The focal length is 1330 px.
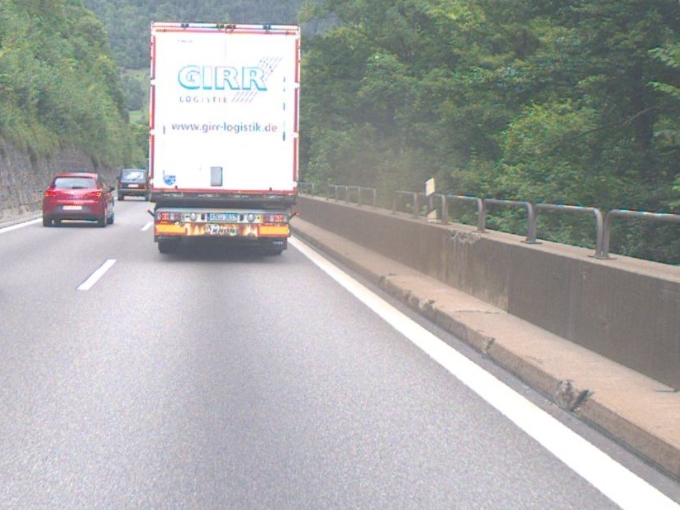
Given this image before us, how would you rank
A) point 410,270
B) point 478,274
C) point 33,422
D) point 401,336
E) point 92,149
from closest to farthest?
point 33,422, point 401,336, point 478,274, point 410,270, point 92,149

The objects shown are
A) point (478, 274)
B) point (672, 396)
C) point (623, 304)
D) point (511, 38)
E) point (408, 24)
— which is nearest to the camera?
point (672, 396)

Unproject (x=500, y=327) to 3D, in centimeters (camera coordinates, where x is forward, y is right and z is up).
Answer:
(1251, 147, -63)

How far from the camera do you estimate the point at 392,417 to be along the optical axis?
340 inches

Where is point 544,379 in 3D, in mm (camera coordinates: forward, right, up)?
(9989, 1493, -863)

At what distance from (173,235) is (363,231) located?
5434 millimetres

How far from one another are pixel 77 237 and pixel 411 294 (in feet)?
49.2

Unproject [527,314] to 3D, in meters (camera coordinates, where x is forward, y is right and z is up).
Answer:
(13.47, 1.85, -0.55)

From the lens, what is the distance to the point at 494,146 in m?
44.6

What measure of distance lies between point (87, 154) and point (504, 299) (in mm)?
62766

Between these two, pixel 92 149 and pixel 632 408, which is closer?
pixel 632 408

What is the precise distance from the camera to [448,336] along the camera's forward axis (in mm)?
13094

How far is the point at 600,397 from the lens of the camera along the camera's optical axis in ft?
28.8

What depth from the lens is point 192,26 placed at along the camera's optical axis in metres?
21.7

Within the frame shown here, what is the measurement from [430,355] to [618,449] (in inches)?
150

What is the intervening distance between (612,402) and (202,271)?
12781 mm

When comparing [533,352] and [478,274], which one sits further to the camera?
[478,274]

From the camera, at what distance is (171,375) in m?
10.1

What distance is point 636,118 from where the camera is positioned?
28252mm

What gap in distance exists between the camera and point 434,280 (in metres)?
18.0

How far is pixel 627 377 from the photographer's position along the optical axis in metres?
9.59

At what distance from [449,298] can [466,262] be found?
1.34 meters

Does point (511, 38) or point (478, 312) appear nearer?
point (478, 312)
